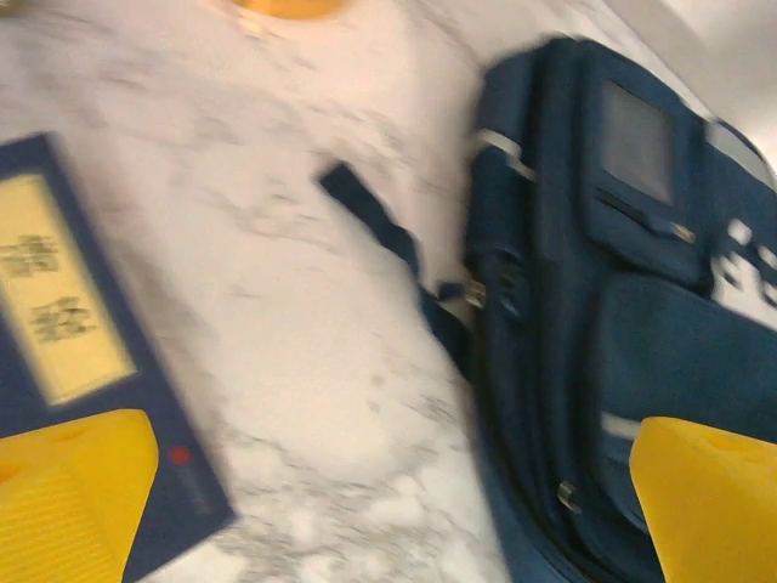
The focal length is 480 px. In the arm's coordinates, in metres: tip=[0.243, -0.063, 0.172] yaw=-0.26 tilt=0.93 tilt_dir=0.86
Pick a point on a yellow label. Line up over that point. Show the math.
Yellow label: pixel (55, 304)
Where the gripper would land: (224, 429)
Error right in the image ≈ -0.077 m
Error up in the image ≈ 0.048 m
Image right, in the arm's axes = (cos(yaw), sin(yaw)) = (cos(-0.26), sin(-0.26)) = (0.966, -0.257)
Image up, in the arm's axes = (-sin(yaw), cos(yaw)) = (0.257, 0.966)
Move = error right · image right + error up · image up = -0.077 · (0.966, -0.257) + 0.048 · (0.257, 0.966) = (-0.062, 0.066) m
New position = tip + move = (0.243, -0.063) + (-0.062, 0.066) = (0.181, 0.003) m
Distance to move = √((-0.062)² + 0.066²) = 0.091 m
Lined up to begin with (within 0.02 m)? 0.091 ≥ 0.02, so no
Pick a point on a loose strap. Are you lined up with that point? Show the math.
Loose strap: pixel (376, 231)
Where the gripper would land: (224, 429)
Error right in the image ≈ 0.076 m
Error up in the image ≈ 0.118 m
Image right, in the arm's axes = (cos(yaw), sin(yaw)) = (cos(-0.26), sin(-0.26)) = (0.966, -0.257)
Image up, in the arm's axes = (-sin(yaw), cos(yaw)) = (0.257, 0.966)
Move = error right · image right + error up · image up = 0.076 · (0.966, -0.257) + 0.118 · (0.257, 0.966) = (0.104, 0.094) m
New position = tip + move = (0.243, -0.063) + (0.104, 0.094) = (0.347, 0.031) m
Distance to move = √(0.104² + 0.094²) = 0.140 m
Lined up (within 0.02 m)? 0.140 ≥ 0.02, so no
